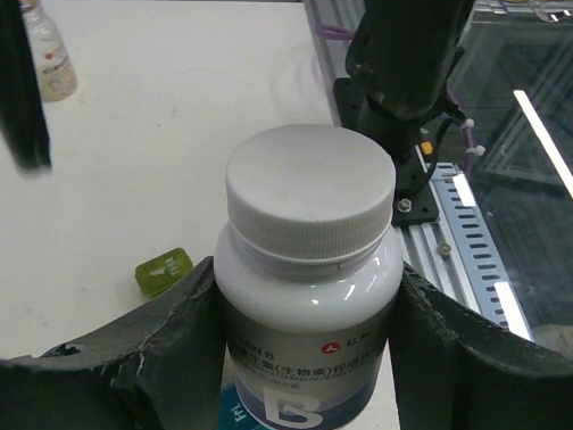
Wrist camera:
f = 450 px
closest to lens, the spot at 126,314 or the spot at 216,75: The spot at 126,314.
the spot at 406,358 observed depth: 11.3 cm.
the spot at 260,105 camera distance: 48.7 cm.
front-most of the spot at 374,355, the spot at 343,259: The spot at 343,259.
the spot at 176,94 depth estimate: 48.5 cm.
est. distance the spot at 260,105 to the spot at 374,355: 40.1 cm.
